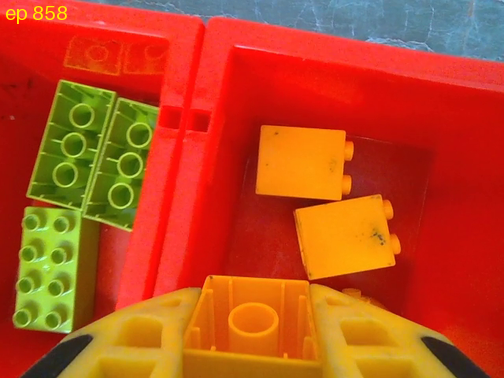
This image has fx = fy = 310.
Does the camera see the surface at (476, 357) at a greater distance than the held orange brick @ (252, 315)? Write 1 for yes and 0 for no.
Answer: 1
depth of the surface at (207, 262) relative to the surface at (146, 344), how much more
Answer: 5.6 cm
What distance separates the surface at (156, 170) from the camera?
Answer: 9.7 cm
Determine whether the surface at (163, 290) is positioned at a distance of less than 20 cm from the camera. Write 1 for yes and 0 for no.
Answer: 1
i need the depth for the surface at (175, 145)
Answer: 9.7 cm
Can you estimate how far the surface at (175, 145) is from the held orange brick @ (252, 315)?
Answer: 5.5 cm
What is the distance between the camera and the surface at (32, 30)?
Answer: 11.1 cm
